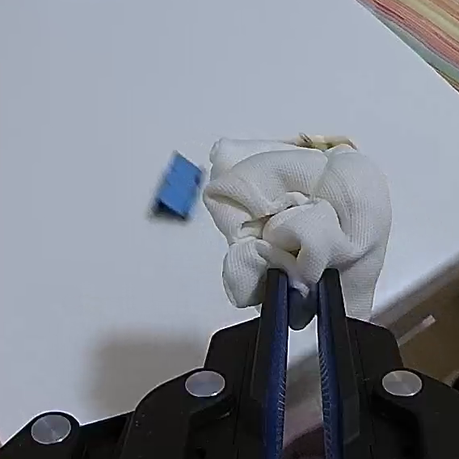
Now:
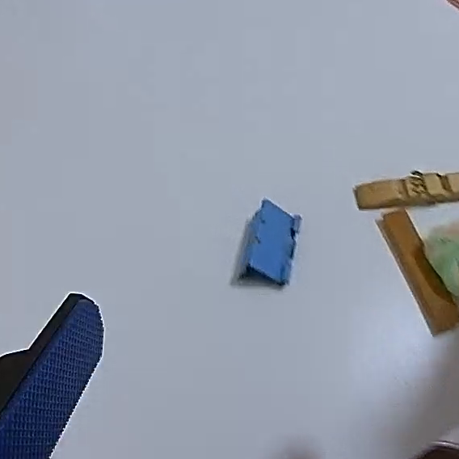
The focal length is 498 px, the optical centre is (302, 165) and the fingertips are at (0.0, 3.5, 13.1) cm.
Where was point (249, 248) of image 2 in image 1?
[161, 189]
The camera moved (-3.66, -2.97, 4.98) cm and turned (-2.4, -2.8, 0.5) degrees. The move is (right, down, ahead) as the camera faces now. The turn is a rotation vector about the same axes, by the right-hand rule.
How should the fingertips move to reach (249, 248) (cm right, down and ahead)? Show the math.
In image 1: (161, 189)
Lens distortion: small
With the camera's turn undone = (161, 189) rotated by (2.4, 2.8, -0.5) degrees = (187, 169)
Parallax in y = 169 − 248 = -79 px
Pixels from centre = 169 − 165 = 4 px
Depth = (focal length × move down − pixels from centre × move ahead) ÷ parallax = (498 × (-2.97) − 4 × 4.98) ÷ (-79) = (-1479.06 − 19.92) ÷ (-79) = -1498.98 ÷ (-79) = 19.0 cm
Right of the camera = (x − centre x) × depth ÷ focal length = (249 − 302) × 19.0 ÷ 498 = -2.0 cm
Down from the camera = (y − centre y) × depth ÷ focal length = (248 − 165) × 19.0 ÷ 498 = 3.2 cm
Offset = (right, down, depth) − fingertips = (-2.0, 3.2, 19.0) − (0.0, 3.5, 13.1) = (-2.0, -0.3, 5.9) cm
If I closed now, would that point be between the fingertips? no
